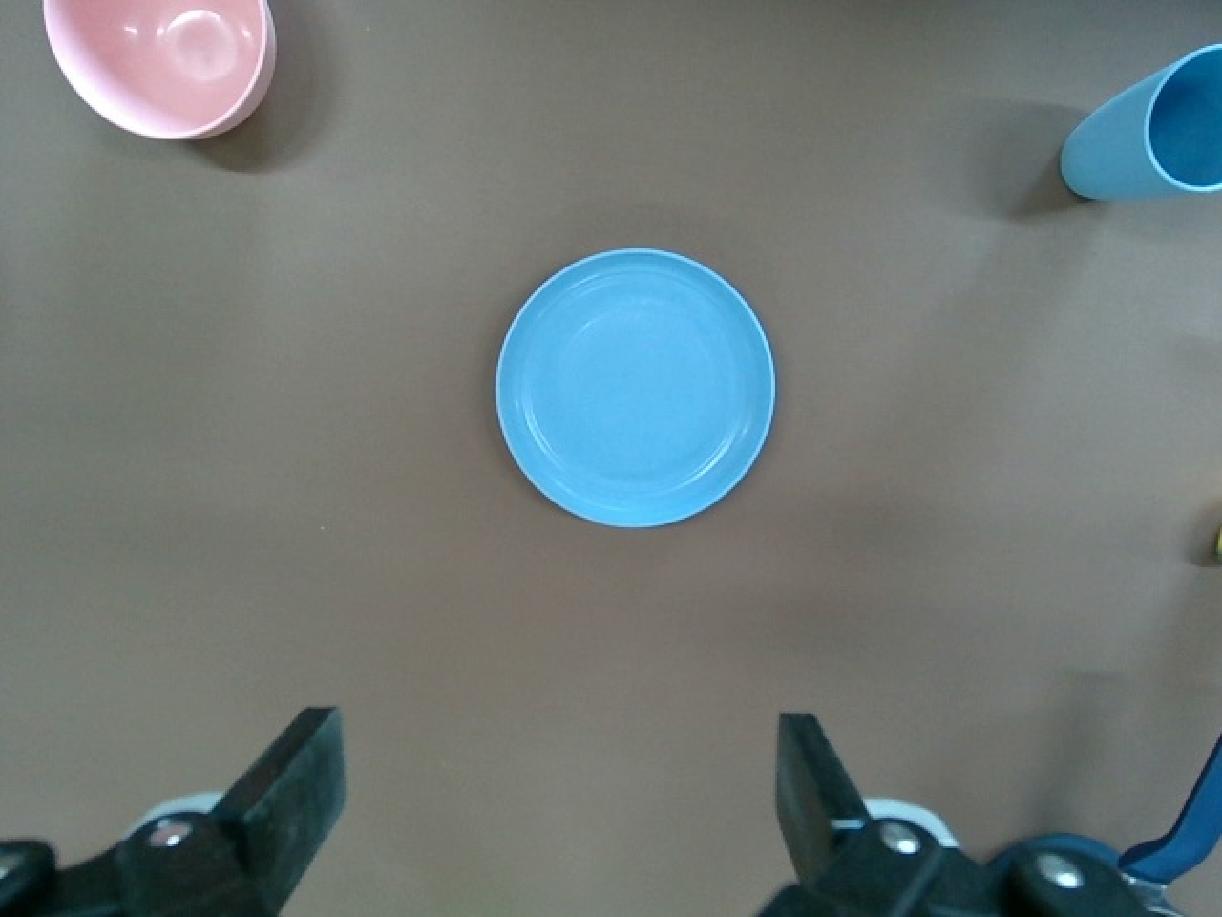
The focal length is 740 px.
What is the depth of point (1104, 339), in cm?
54.0
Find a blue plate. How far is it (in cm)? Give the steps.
Position in the image: (634, 373)
Edge pixels: (497, 387), (774, 387)
Apparent size = 774 - 497 = 277 px
Actual size: about 20.0 cm
Depth = focal length * actual size / apparent size = 740 * 20.0 / 277 = 53.4 cm
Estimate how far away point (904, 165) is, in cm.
51.8
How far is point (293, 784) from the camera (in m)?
0.127
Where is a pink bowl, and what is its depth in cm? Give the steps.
Position in the image: (167, 67)
Edge pixels: (62, 69), (272, 69)
Apparent size = 272 - 62 = 210 px
Actual size: about 13.1 cm
Depth = focal length * actual size / apparent size = 740 * 13.1 / 210 = 46.2 cm
